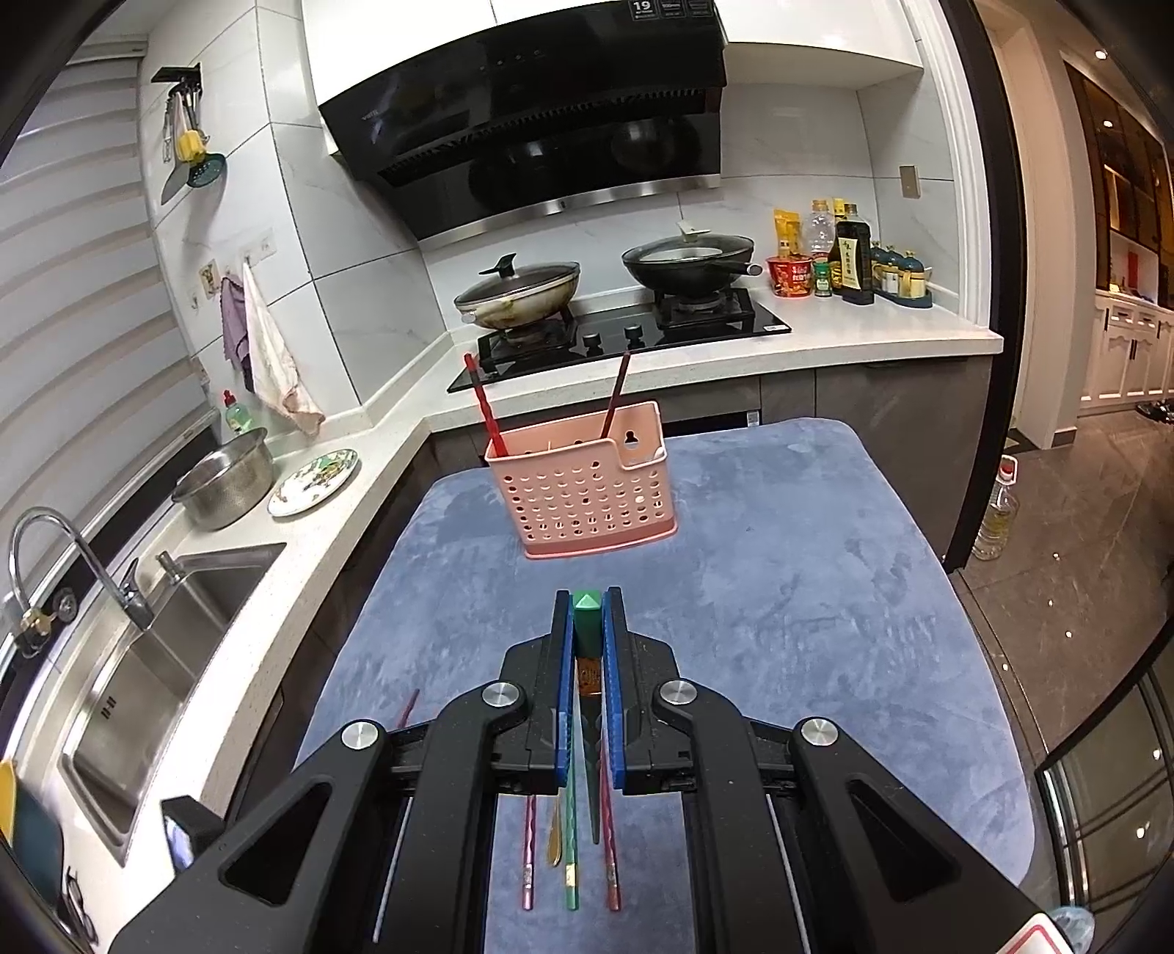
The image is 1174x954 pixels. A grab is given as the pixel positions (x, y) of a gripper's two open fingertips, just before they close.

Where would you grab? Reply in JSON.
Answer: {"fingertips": [[572, 805], [626, 827]]}

